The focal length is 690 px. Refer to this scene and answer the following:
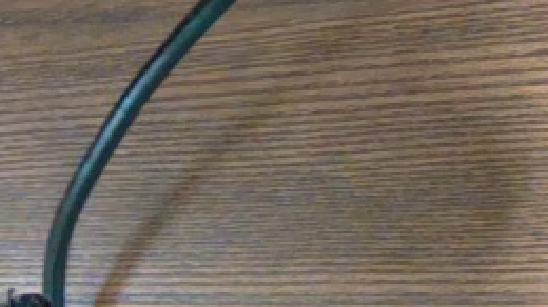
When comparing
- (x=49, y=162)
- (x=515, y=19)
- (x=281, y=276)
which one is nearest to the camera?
(x=515, y=19)

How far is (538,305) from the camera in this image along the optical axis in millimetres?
143

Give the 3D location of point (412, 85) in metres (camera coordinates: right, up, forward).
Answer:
(0.031, 0.015, 0.151)

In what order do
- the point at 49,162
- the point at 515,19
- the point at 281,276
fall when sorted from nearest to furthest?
the point at 515,19, the point at 281,276, the point at 49,162

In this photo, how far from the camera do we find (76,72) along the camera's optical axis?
0.184 meters

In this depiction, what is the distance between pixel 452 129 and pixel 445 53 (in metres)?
0.017

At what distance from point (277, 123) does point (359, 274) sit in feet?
0.131

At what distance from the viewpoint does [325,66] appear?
0.521 feet

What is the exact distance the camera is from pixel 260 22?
0.165m

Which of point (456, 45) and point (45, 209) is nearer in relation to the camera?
point (456, 45)

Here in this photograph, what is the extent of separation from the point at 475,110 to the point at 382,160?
0.024 m

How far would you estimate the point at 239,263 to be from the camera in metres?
0.169

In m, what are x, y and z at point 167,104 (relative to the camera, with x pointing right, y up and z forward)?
(-0.025, 0.013, 0.175)

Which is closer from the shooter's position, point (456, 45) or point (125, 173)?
point (456, 45)

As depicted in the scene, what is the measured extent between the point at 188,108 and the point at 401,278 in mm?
65

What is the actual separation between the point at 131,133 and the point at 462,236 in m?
0.085

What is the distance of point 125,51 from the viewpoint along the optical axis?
179 mm

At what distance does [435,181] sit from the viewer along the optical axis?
5.91 inches

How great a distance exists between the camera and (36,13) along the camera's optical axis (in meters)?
0.188

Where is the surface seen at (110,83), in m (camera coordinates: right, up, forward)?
(-0.040, 0.018, 0.181)

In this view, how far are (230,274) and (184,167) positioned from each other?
28 mm

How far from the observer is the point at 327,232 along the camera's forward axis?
0.160 metres
